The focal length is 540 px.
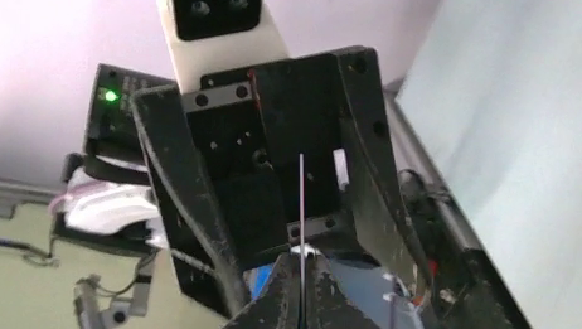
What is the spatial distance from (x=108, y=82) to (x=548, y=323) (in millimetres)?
398

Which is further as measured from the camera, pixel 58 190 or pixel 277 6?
pixel 58 190

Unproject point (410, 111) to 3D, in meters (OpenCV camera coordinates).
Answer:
(0.168, -0.073, 0.766)

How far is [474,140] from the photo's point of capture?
60.7 cm

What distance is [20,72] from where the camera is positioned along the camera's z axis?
30.70 inches

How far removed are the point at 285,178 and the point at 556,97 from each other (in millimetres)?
336

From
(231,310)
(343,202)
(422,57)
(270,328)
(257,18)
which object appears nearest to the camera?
(270,328)

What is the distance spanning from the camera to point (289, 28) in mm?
799

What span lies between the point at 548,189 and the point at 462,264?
0.425 ft

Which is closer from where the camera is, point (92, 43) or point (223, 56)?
point (223, 56)

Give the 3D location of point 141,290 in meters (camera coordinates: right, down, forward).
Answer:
(-0.280, 0.238, 1.012)

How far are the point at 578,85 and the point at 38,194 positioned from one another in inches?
31.56

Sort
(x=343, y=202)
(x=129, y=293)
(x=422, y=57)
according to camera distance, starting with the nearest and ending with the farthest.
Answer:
(x=343, y=202) < (x=422, y=57) < (x=129, y=293)

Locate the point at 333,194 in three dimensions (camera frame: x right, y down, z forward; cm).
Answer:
(2.3, 1.7, 29.3)

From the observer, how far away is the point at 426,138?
2.332 feet

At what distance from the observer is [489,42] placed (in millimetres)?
614

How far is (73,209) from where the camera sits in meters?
0.538

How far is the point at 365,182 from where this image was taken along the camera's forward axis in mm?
251

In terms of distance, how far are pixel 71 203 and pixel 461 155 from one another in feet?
1.403

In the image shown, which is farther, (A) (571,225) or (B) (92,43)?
(B) (92,43)

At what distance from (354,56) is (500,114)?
35.9 centimetres

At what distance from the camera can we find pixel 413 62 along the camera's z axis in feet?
2.567

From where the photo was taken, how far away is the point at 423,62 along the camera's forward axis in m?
0.754
